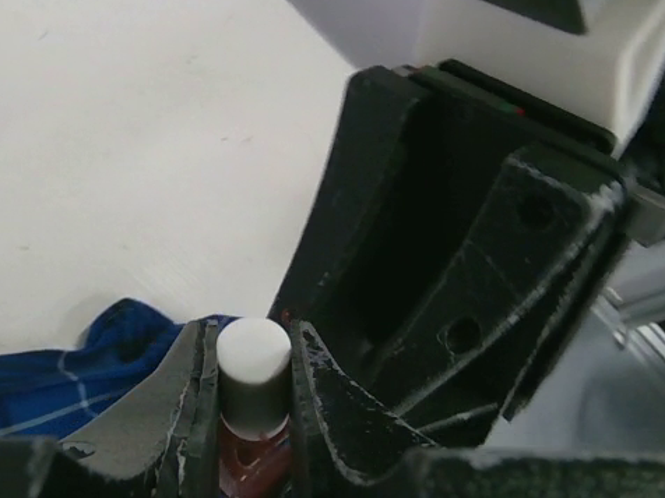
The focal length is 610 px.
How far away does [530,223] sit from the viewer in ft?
0.442

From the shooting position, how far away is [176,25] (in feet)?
1.876

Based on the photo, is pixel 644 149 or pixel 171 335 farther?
pixel 171 335

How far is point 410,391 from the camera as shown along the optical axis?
0.149 metres

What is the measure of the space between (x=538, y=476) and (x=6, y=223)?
44.2cm

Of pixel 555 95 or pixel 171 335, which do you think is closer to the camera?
pixel 555 95

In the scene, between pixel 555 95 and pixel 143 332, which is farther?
pixel 143 332

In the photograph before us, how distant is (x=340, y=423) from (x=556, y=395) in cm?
66.4

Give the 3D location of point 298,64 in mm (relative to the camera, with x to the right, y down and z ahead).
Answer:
(-39, -197, 652)

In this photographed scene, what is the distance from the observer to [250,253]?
51.6cm

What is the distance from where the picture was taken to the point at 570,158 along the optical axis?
13.6cm

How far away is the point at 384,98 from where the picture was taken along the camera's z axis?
15.4 cm

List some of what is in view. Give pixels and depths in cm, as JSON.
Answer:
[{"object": "white cap", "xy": [253, 356], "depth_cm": 12.2}]

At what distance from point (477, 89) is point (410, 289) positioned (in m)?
0.060

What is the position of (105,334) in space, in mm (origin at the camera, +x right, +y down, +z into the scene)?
(-152, 57, 391)

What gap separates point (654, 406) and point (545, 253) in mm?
770

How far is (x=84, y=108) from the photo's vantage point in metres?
0.477

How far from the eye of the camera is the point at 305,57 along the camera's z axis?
0.663 m
